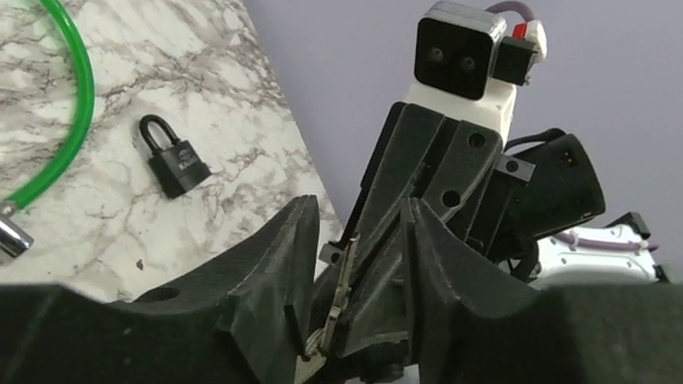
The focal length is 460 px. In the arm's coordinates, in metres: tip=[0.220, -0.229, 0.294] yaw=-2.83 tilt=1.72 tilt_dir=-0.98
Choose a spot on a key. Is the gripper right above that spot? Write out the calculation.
Key: pixel (339, 290)
Spot straight below the gripper: left of the image
Offset right in the image ≈ 0.023 m
Offset up in the image ≈ -0.007 m
Image right, in the arm's axes = (cos(yaw), sin(yaw)) = (cos(-2.83), sin(-2.83)) = (-0.952, -0.307)
Image up, in the arm's axes = (-sin(yaw), cos(yaw)) = (0.307, -0.952)
Move = offset right · image right + offset up · image up = 0.023 · (-0.952, -0.307) + (-0.007) · (0.307, -0.952) = (-0.024, 0.000) m
New position = tip + move = (0.220, -0.229) + (-0.024, 0.000) = (0.196, -0.229) m
Distance to move = √((-0.024)² + 0.000²) = 0.024 m
Lined up (within 0.02 m)? 0.024 ≥ 0.02, so no
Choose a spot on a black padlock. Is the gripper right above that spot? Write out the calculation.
Black padlock: pixel (173, 156)
Spot straight below the gripper: left of the image
Offset right in the image ≈ 0.041 m
Offset up in the image ≈ 0.278 m
Image right, in the arm's axes = (cos(yaw), sin(yaw)) = (cos(-2.83), sin(-2.83)) = (-0.952, -0.307)
Image up, in the arm's axes = (-sin(yaw), cos(yaw)) = (0.307, -0.952)
Move = offset right · image right + offset up · image up = 0.041 · (-0.952, -0.307) + 0.278 · (0.307, -0.952) = (0.046, -0.277) m
New position = tip + move = (0.220, -0.229) + (0.046, -0.277) = (0.266, -0.506) m
Distance to move = √(0.046² + (-0.277)²) = 0.281 m
Lined up (within 0.02 m)? 0.281 ≥ 0.02, so no
